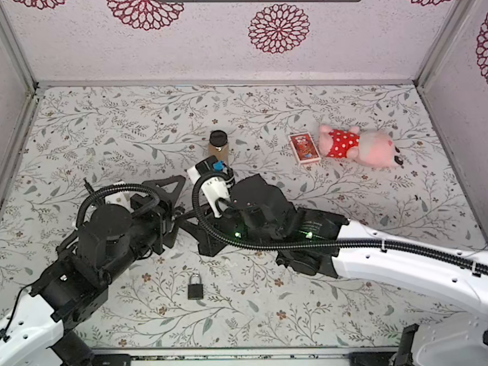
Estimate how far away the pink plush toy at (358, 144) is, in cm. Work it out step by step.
Endpoints: (319, 137), (396, 151)
Physical size ≈ 18.7 cm
Size in pixels = sqrt((396 - 319)^2 + (151 - 137)^2) = 78 px
Focal length ≈ 410 px
Distance from the camera = focal length * physical size / size in pixels = 410 * 18.7 / 78 = 98.3 cm
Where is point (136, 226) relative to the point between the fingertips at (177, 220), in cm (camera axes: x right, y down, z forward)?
-5.9, -0.9, -7.8
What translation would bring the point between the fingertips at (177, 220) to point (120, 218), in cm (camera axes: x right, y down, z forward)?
-6.8, -3.9, -15.6
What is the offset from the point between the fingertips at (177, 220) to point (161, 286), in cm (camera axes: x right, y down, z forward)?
-4.4, 16.9, 13.0
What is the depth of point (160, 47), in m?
1.19
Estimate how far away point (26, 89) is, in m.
1.25
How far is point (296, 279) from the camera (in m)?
0.87
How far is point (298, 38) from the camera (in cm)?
117.4
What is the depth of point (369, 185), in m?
1.01
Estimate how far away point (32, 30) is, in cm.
112.8
